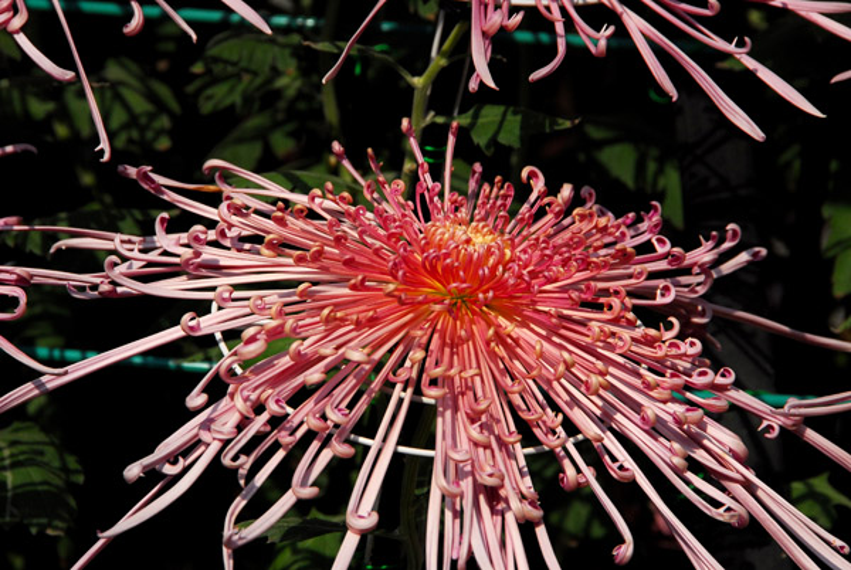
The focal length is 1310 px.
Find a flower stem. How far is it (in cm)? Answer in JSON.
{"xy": [431, 75], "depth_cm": 41.2}
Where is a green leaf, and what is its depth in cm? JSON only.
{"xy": [505, 125], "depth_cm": 40.7}
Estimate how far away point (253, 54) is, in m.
0.468
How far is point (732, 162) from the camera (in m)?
0.433
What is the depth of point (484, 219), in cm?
36.7
